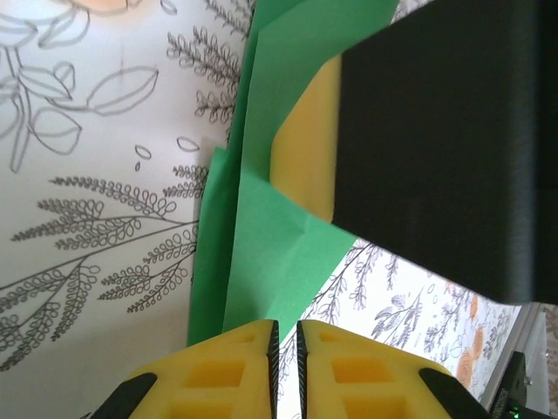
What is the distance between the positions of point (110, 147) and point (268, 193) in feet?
0.156

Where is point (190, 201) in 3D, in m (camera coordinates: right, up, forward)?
(-0.026, 0.003, 0.097)

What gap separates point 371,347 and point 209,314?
0.165ft

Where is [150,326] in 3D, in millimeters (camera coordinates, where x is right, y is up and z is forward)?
(-35, -31, 89)

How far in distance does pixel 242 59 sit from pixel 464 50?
7.3cm

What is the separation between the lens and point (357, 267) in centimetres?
15.8

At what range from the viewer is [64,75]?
74 mm

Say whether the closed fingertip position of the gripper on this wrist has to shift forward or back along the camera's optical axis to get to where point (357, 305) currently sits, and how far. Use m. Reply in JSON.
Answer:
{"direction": "forward", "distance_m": 0.066}

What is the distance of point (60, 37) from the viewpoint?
0.074 meters

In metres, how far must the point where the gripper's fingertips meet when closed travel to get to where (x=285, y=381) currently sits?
0.043

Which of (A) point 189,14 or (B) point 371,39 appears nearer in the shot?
(B) point 371,39

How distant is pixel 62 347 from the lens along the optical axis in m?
0.075

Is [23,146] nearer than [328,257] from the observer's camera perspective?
Yes

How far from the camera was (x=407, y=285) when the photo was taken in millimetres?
196

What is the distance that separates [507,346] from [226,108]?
434 mm

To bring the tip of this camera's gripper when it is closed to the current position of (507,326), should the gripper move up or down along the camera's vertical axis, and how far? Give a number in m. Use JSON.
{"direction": "down", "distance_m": 0.098}

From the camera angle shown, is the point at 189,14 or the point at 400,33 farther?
the point at 189,14

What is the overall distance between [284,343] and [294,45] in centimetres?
10.6

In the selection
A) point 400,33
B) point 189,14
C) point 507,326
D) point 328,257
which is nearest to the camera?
point 400,33

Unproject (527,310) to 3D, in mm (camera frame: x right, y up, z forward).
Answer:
(335, -136, 458)

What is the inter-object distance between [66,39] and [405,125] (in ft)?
0.245

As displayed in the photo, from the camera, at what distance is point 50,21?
0.072 m

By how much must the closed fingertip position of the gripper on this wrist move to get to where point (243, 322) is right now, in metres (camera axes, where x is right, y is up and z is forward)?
(-0.014, 0.000, 0.011)

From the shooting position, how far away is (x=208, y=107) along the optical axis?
0.100 metres

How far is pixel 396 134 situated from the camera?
6.2 cm

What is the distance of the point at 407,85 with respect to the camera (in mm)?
60

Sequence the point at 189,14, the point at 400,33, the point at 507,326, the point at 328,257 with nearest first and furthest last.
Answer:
the point at 400,33, the point at 189,14, the point at 328,257, the point at 507,326
